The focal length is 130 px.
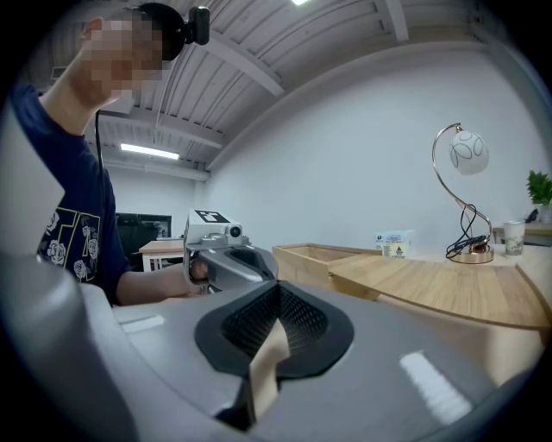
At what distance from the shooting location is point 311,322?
0.213 feet

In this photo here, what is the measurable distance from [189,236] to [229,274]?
0.306 ft

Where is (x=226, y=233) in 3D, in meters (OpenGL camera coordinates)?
(-0.077, -0.022, -0.191)

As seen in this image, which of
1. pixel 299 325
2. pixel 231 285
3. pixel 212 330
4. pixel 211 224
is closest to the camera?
pixel 212 330

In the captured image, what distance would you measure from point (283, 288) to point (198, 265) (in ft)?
0.414

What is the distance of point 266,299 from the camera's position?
0.284ft

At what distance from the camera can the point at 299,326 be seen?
74 millimetres

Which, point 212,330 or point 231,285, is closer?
point 212,330

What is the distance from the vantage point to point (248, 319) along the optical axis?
0.069m

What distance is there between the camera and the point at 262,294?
0.276ft

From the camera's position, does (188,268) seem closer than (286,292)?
No

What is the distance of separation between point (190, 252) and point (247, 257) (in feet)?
0.254

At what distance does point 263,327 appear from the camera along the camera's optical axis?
0.082m

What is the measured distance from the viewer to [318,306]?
6.4cm

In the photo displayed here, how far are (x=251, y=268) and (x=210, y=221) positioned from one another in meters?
0.110

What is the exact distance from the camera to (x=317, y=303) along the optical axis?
0.223 feet

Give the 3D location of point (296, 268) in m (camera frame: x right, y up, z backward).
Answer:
(0.035, -0.089, -0.229)

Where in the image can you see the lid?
[432,285]
